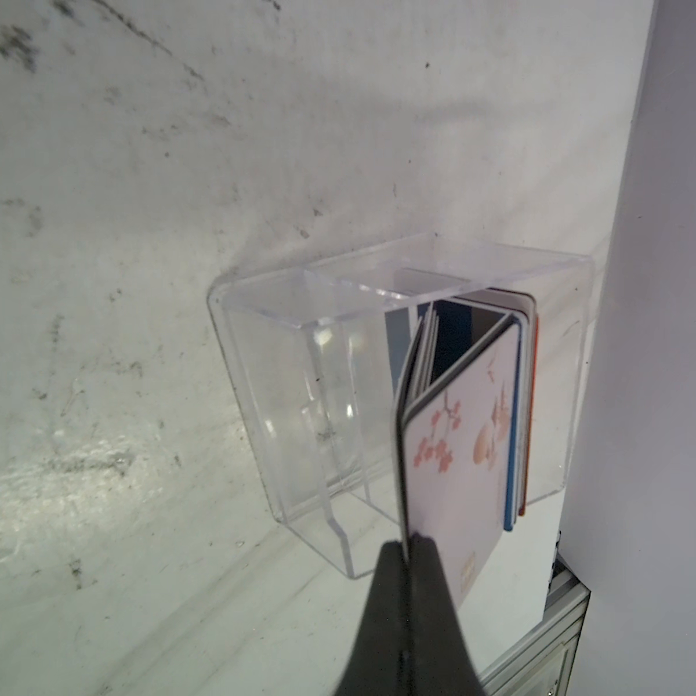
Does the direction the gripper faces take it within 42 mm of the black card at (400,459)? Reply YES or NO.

YES.

